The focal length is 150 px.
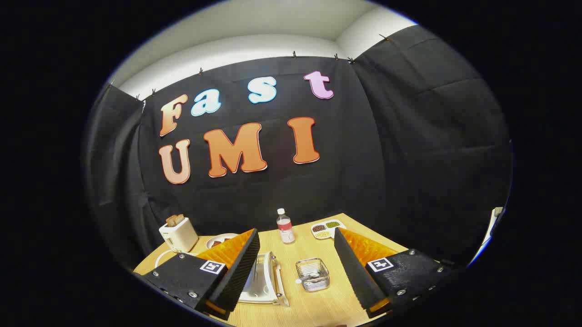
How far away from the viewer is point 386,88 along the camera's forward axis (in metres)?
0.68

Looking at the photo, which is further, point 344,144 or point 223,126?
point 344,144

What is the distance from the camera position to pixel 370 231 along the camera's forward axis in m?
0.52

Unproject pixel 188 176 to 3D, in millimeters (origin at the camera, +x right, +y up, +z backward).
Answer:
(-641, -47, -733)

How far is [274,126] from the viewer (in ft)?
2.63

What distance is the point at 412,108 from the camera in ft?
1.90

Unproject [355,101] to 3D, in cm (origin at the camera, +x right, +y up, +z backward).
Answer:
(40.4, 52.1, -83.6)

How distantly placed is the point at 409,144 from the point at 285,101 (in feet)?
2.58

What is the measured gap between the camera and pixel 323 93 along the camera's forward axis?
0.85 meters

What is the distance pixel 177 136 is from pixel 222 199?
0.56 metres

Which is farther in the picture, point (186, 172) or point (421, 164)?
point (186, 172)

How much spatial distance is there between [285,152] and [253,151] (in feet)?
0.58

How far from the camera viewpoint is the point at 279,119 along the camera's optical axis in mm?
806

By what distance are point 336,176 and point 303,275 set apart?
66.6 centimetres

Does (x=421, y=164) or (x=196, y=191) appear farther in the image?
(x=196, y=191)

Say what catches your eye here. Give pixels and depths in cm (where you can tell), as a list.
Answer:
- small wire basket (313, 274)
- clear bottle (285, 227)
- divided snack dish (327, 229): 61.5 cm
- wooden table (313, 304)
- white dish rack (265, 284)
- white toaster (178, 233): 43.6 cm

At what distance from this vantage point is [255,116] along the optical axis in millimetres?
785

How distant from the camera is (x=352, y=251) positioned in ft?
0.28
